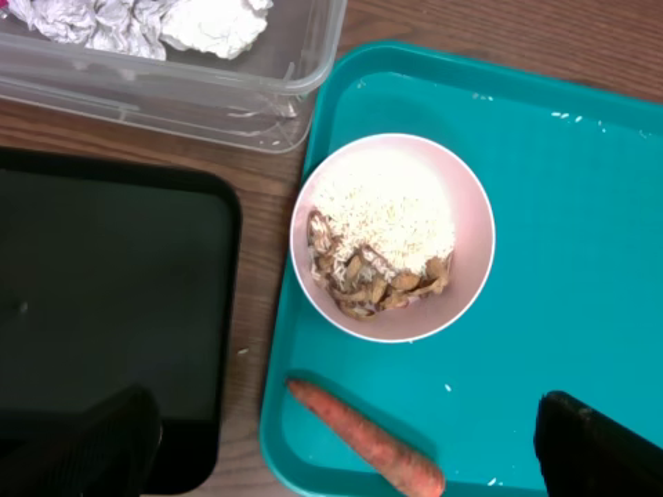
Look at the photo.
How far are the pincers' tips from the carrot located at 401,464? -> Close to 22.0 cm.
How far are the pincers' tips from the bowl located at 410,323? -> Close to 18.3 cm.
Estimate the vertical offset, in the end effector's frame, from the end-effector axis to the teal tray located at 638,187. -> You'd move 3.0 cm down.
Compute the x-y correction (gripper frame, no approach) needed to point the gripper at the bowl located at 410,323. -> It's 3.7 cm right and 8.9 cm down in the gripper's frame.
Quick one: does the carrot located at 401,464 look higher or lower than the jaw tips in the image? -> The carrot located at 401,464 is lower in the image.
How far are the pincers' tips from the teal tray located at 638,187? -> Close to 32.6 cm.
